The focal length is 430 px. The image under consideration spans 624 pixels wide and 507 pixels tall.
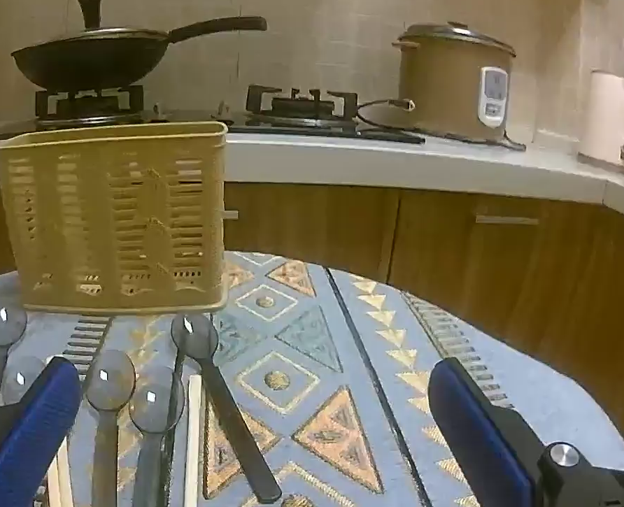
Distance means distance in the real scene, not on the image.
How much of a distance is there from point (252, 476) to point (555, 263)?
2.382ft

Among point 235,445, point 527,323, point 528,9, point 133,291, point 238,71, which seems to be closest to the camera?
point 235,445

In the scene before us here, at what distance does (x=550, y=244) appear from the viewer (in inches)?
27.64

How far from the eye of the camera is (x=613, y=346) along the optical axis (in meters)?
0.66

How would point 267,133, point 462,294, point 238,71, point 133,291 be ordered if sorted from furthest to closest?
point 238,71, point 462,294, point 267,133, point 133,291

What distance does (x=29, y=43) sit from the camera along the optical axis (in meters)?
0.82

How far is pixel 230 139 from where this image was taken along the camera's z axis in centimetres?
52.2

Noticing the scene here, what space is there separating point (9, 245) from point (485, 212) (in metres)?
0.70

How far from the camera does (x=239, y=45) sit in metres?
0.97

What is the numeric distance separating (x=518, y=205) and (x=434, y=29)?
0.41 meters

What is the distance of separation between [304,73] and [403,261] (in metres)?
0.64

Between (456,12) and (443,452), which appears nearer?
(443,452)

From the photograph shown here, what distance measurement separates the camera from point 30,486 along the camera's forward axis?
68mm

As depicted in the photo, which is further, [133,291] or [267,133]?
[267,133]

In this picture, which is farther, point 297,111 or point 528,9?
point 528,9

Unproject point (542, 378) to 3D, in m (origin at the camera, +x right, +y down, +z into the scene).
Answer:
(0.178, 0.094, 0.286)

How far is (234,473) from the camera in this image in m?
0.20

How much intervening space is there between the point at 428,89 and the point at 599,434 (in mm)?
758

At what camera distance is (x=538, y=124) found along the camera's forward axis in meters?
1.24

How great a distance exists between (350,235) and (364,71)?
66.6cm

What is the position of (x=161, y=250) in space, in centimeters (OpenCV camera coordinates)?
(-11.4, -0.2, 31.3)

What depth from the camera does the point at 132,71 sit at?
2.206 ft

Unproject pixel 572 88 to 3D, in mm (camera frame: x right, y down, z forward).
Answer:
(808, -486, 1065)
